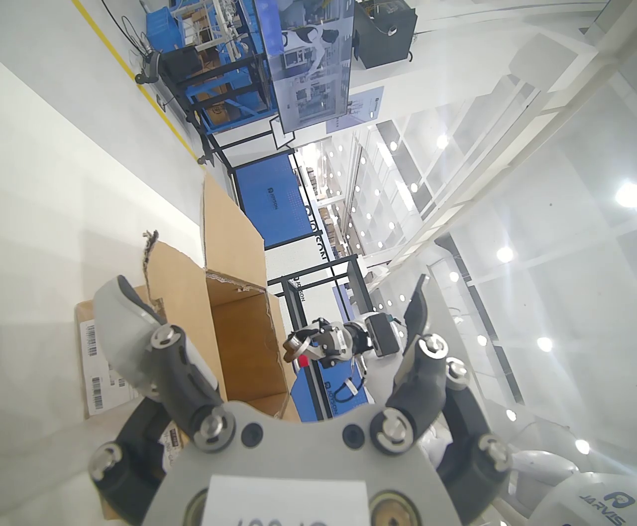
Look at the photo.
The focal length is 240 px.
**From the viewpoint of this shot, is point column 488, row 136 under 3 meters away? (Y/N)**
N.

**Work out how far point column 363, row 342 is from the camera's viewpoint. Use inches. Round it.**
18 inches.

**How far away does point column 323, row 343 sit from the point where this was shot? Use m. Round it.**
0.44 meters.

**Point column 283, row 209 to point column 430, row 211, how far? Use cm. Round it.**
357 centimeters.

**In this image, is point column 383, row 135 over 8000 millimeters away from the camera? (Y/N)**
N.

